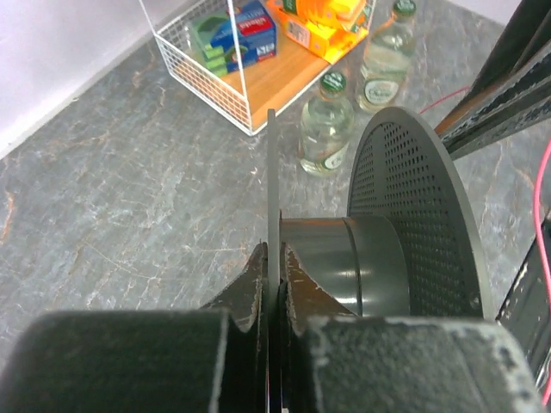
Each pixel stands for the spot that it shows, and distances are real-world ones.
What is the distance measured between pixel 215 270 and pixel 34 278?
0.794 feet

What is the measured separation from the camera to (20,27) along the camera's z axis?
0.47m

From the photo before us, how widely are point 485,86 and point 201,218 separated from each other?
1.325ft

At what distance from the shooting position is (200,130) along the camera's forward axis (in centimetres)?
53.3

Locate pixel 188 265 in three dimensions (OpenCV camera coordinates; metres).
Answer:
(-0.122, 0.077, 0.448)

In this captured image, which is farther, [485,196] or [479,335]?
[485,196]

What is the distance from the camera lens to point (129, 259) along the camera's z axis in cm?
45.3

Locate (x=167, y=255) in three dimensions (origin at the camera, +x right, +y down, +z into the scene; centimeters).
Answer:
(-15.3, 6.5, 45.4)

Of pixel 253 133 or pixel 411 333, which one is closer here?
pixel 411 333

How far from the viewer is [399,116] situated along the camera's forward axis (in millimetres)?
163

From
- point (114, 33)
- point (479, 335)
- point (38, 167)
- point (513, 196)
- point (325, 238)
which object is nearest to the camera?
point (479, 335)

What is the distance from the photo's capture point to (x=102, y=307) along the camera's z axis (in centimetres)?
42.9

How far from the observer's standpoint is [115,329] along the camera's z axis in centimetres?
3.6

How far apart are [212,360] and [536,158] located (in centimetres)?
61.7

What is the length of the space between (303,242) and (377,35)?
37.0cm

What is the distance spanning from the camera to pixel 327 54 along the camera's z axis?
56.3 cm

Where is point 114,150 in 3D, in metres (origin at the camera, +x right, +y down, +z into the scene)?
(-0.259, -0.089, 0.521)

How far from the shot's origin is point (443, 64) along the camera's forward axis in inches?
22.78

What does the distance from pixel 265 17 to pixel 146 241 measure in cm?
38.2

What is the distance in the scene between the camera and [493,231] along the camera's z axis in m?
0.46

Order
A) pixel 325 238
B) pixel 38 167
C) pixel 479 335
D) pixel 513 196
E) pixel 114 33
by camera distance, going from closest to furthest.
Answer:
1. pixel 479 335
2. pixel 325 238
3. pixel 513 196
4. pixel 38 167
5. pixel 114 33

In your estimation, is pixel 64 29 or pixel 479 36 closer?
pixel 64 29

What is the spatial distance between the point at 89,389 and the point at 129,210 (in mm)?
488
